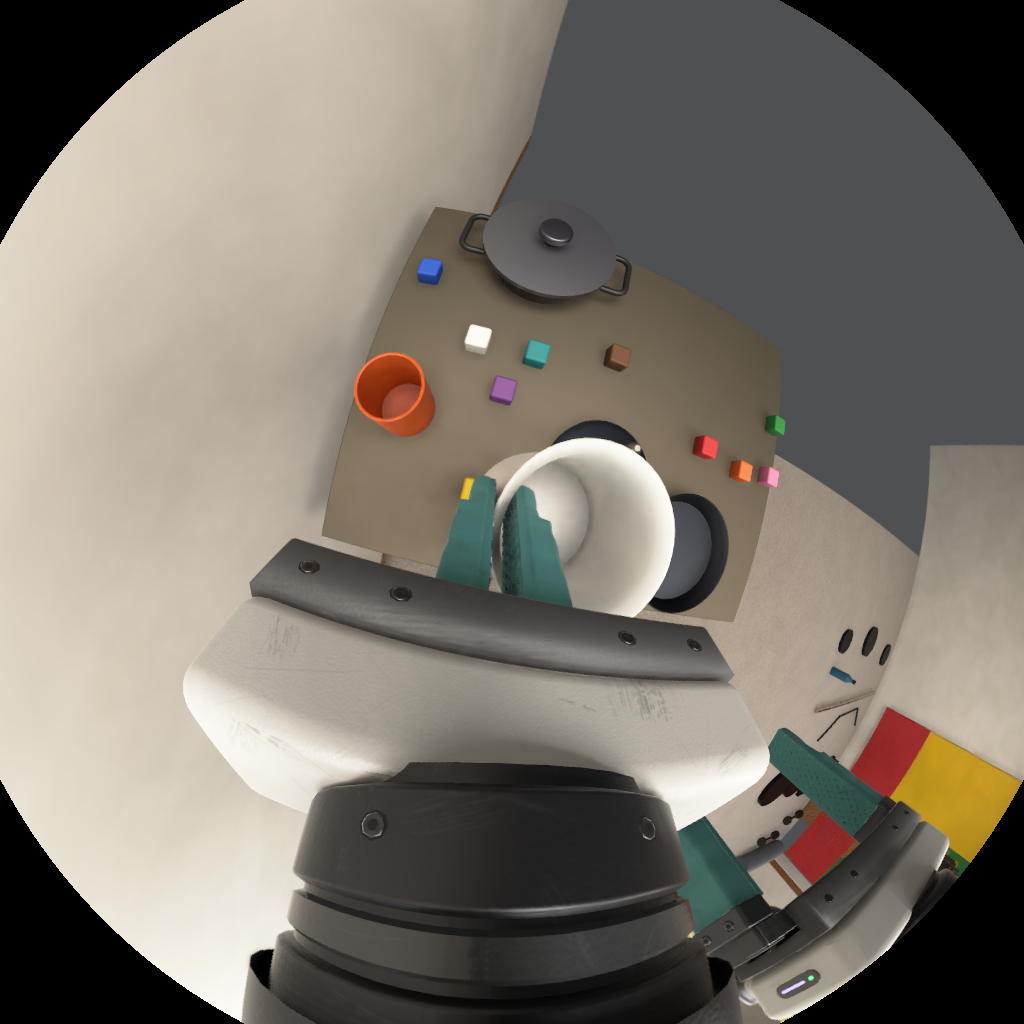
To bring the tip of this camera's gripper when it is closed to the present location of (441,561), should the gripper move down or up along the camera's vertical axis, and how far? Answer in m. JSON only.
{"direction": "down", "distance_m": 0.020}

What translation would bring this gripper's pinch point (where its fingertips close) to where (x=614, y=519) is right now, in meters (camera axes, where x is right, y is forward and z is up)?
(0.077, 0.047, -0.011)

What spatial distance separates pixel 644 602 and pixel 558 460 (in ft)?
0.414

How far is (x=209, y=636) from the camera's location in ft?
0.814

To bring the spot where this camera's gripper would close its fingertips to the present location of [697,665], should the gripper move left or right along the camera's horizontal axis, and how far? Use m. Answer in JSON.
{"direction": "right", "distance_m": 0.050}

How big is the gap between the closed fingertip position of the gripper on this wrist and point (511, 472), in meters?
0.017

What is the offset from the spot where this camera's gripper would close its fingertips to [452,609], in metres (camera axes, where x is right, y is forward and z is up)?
(-0.005, -0.119, -0.025)

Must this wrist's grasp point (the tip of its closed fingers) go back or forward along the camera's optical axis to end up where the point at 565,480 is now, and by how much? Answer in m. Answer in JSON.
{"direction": "forward", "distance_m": 0.088}

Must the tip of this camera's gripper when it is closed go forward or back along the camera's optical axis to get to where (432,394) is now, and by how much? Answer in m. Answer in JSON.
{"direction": "forward", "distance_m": 0.229}

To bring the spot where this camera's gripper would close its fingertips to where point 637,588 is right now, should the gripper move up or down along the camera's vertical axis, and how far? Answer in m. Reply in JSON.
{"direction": "down", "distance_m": 0.048}

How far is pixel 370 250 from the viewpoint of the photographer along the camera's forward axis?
373 millimetres

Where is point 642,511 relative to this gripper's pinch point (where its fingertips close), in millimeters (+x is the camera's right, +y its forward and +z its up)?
(82, 5, -5)

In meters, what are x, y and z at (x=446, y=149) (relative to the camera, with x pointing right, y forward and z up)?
(-0.126, 0.399, 0.697)

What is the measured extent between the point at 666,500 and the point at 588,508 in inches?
4.41

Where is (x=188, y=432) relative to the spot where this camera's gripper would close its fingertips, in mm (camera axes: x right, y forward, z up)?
(-249, 0, 57)

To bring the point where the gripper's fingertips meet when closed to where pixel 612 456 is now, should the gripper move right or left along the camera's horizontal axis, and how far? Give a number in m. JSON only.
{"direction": "right", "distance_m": 0.057}

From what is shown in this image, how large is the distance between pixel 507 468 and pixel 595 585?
93 millimetres

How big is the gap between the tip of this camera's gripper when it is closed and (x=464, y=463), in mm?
274

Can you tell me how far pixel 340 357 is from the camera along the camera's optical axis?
0.432 meters

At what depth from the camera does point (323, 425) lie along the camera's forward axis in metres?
0.452
